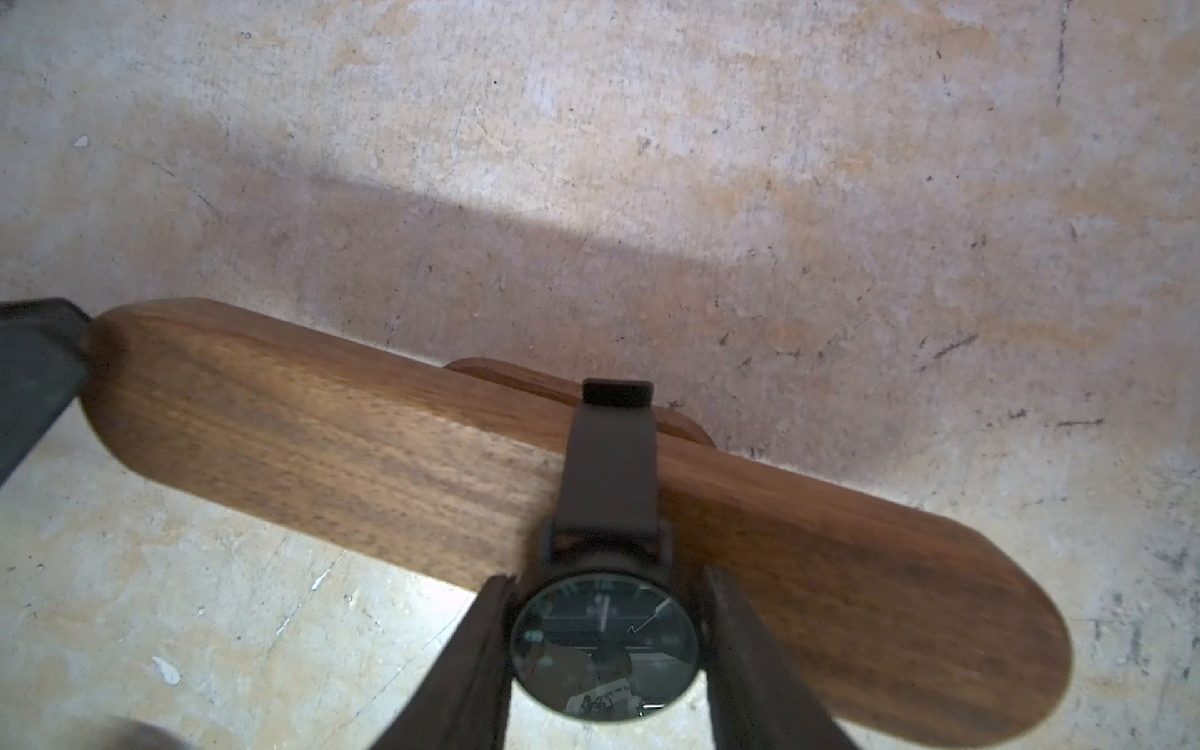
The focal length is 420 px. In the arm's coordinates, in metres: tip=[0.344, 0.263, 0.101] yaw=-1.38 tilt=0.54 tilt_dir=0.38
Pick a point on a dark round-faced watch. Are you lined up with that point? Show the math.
Dark round-faced watch: pixel (606, 623)
Spot straight below the gripper: (606, 608)
Offset right in the picture ≈ 0.002 m
Offset up in the picture ≈ 0.005 m (as if seen from straight overhead; perspective puts the point's pixel below the landing spot)
Picture right, in the arm's axes = (cos(yaw), sin(yaw)) = (cos(-1.38), sin(-1.38)) = (0.190, -0.982)
Picture up, in the arm's axes = (-sin(yaw), cos(yaw)) = (0.982, 0.190)
Move = offset right × picture right + offset up × picture up = 0.002 × (0.190, -0.982) + 0.005 × (0.982, 0.190) = (0.005, -0.001) m
Target = tip + move = (0.344, 0.263) + (0.005, -0.001) = (0.349, 0.262) m
Length of the move = √(0.005² + (-0.001)²) = 0.005 m
Lined up (within 0.02 m)? 0.005 < 0.02, so yes
